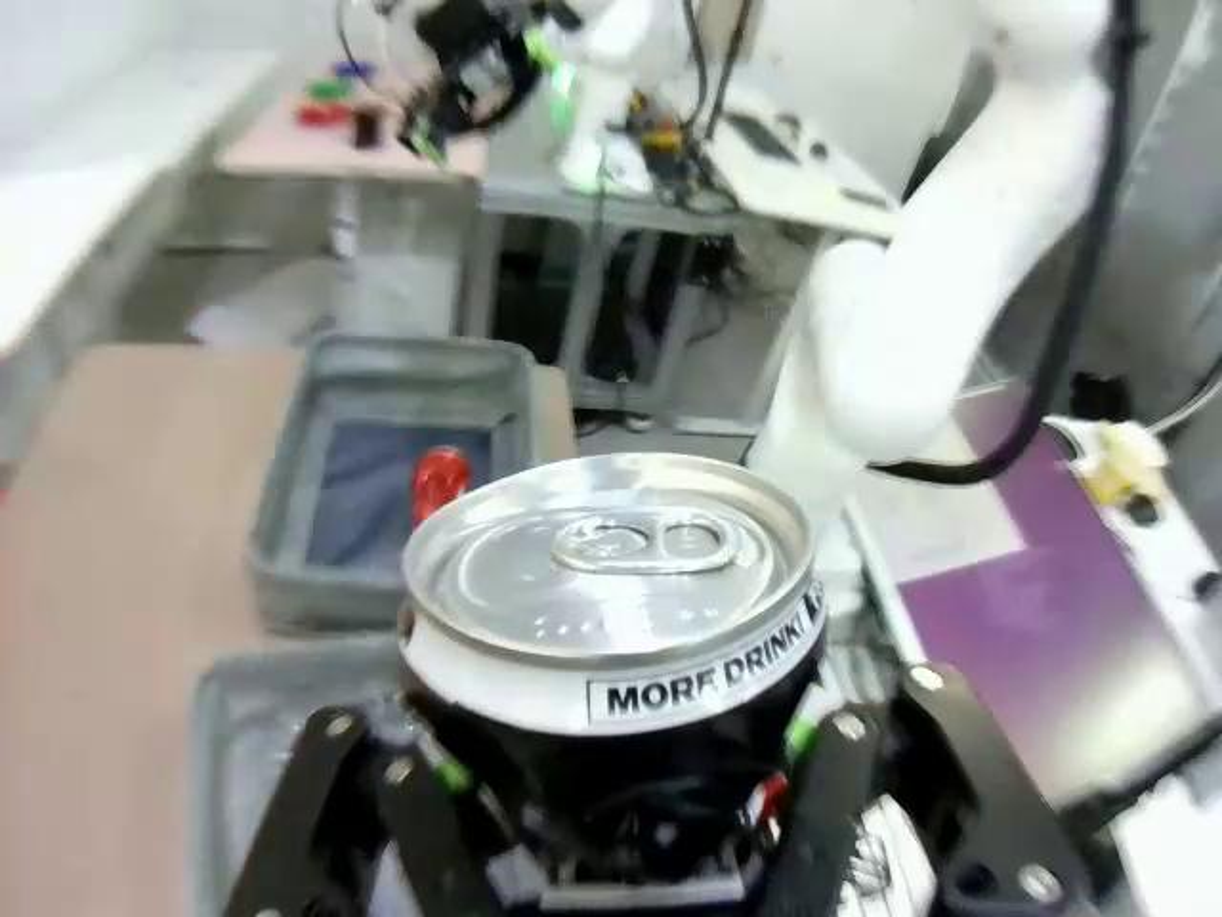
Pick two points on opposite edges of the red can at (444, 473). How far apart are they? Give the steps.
True size ≈ 5.5 cm
Edges: (413, 495), (465, 459)
Size in pixels = √((465 − 413)² + (495 − 459)²) = 63 px
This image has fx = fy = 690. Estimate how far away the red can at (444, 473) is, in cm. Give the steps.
Distance from the camera = focal length × true size ÷ size in pixels = 690 × 5.5 ÷ 63 = 60.2 cm
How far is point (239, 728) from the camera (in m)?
0.405
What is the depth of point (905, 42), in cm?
262.7
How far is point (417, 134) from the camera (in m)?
0.419
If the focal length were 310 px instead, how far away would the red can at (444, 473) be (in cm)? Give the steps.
Distance from the camera = focal length × true size ÷ size in pixels = 310 × 5.5 ÷ 63 = 27.1 cm
